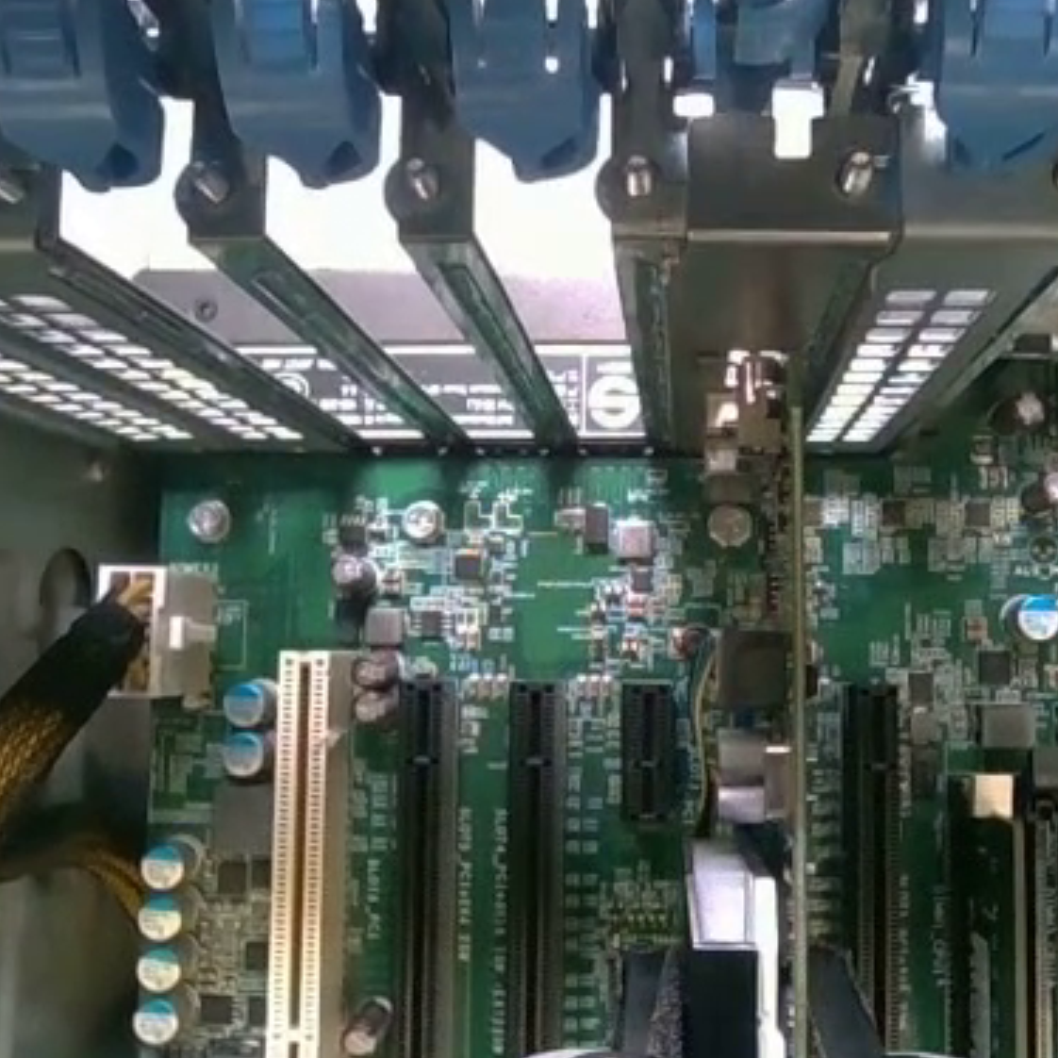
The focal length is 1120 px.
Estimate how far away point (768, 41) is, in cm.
9.8
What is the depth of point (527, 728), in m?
0.203
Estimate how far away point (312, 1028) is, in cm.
19.3
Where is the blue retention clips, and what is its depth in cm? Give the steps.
Location: (536, 43)
Opposite edges: (454, 54), (592, 41)
Apparent span = sqrt((592 - 454)^2 + (54 - 41)^2) = 139 px
True span ≈ 1.2 cm
Depth = focal length * true span / apparent span = 1120 * 1.2 / 139 = 9.7 cm
